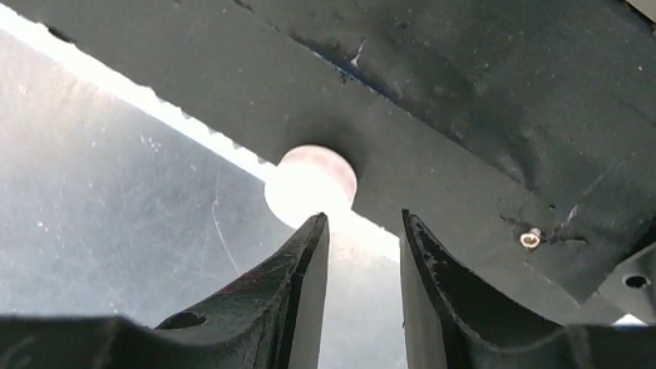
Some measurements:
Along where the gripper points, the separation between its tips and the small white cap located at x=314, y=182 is 20 millimetres.
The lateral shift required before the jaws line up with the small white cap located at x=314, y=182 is 17 millimetres left.
